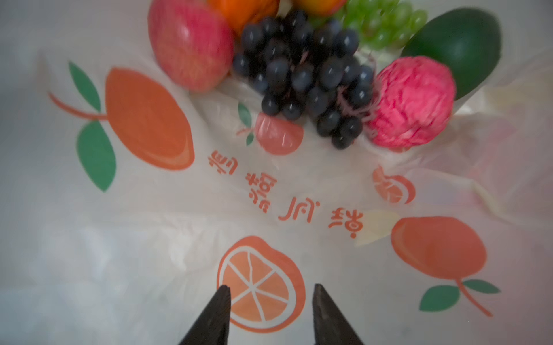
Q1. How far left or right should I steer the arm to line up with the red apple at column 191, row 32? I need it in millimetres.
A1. 58 millimetres left

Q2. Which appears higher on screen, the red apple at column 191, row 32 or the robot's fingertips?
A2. the red apple at column 191, row 32

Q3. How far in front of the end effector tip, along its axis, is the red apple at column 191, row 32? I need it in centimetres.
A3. 10.7 centimetres

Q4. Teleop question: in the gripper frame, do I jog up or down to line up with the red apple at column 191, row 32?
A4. up

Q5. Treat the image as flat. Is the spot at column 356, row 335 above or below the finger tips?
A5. below

